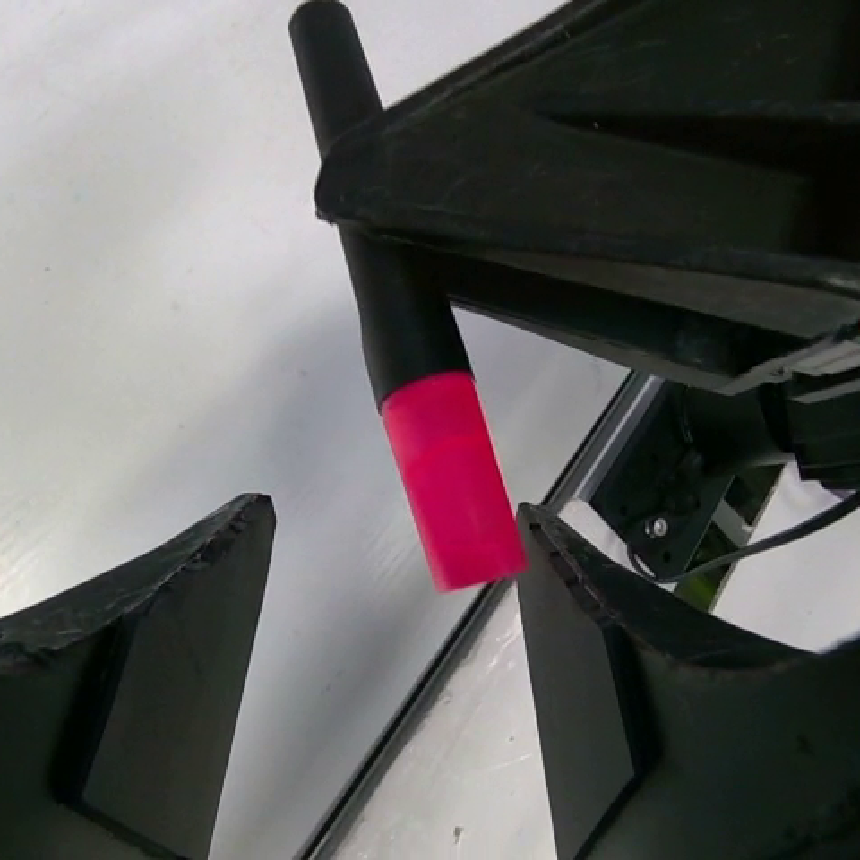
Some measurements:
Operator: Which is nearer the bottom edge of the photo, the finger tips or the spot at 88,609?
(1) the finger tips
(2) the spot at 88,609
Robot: 2
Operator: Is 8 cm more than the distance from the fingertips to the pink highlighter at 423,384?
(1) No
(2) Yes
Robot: 2
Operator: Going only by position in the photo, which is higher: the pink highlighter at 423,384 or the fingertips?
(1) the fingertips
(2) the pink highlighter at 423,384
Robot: 2
